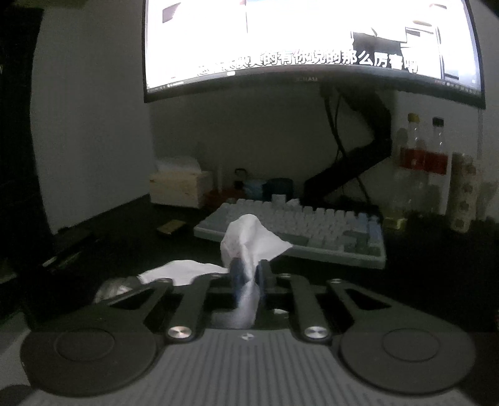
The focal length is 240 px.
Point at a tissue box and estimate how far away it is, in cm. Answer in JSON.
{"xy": [181, 184], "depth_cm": 53.5}
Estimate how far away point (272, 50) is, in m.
0.305
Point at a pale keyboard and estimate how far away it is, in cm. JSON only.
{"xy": [312, 228], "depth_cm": 38.2}
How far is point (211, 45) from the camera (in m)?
0.333
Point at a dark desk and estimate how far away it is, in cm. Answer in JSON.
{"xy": [125, 237], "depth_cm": 40.3}
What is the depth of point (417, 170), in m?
0.472
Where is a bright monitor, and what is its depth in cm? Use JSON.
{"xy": [312, 41], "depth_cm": 27.9}
